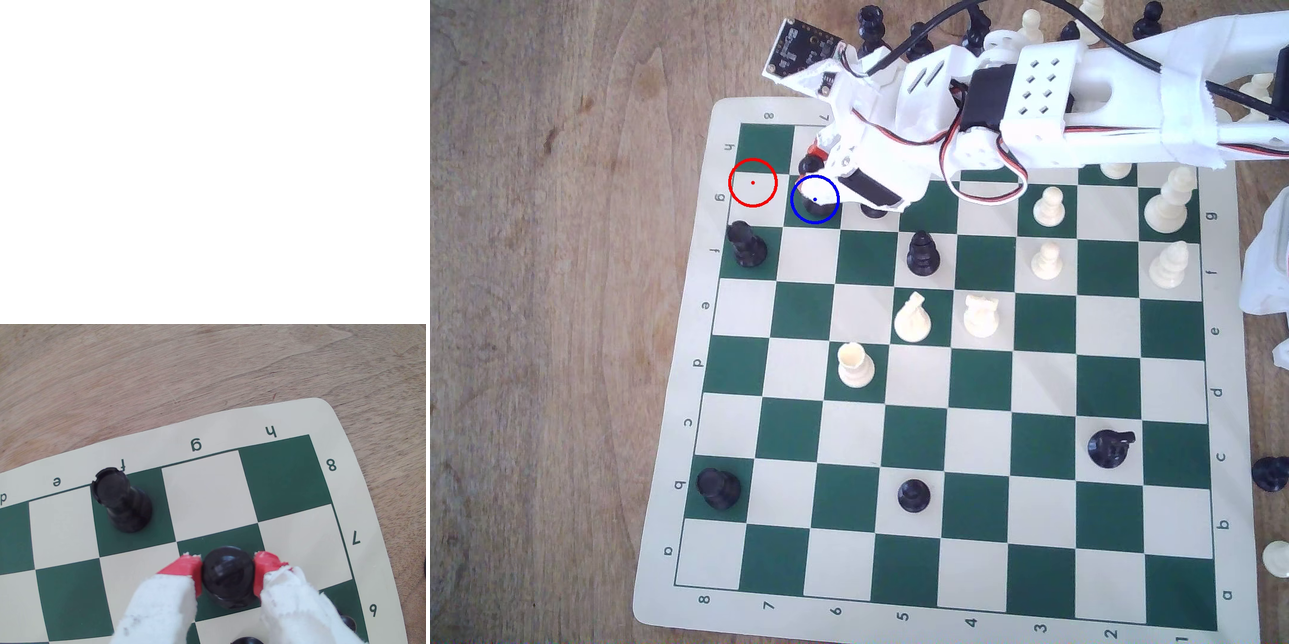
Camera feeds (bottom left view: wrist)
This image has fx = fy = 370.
What's the distance between the black flat-topped rook located at (120, 500) and the spot at (410, 473)? about 14.6 cm
In this image, is the black flat-topped rook located at (120, 500) over 30 cm away from the camera? Reply YES or NO. NO
Camera-to-spot at (99, 620) range? about 14.9 cm
What is the Euclidean distance between the spot at (212, 439) and the spot at (207, 613)? about 8.2 cm
Need depth of the spot at (67, 558) from the camera. about 15.9 cm
From this vantage point, how far off is the spot at (307, 391)? about 18.8 cm
